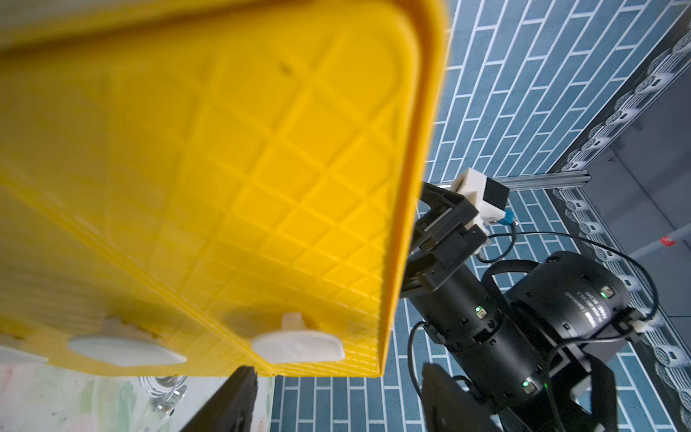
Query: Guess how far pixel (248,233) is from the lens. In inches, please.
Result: 2.2 in
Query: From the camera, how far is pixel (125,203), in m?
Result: 0.049 m
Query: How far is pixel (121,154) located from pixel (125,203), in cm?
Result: 1.1 cm
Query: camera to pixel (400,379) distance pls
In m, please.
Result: 0.568 m
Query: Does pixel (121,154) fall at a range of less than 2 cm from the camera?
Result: no
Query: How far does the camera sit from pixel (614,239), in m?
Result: 0.643 m
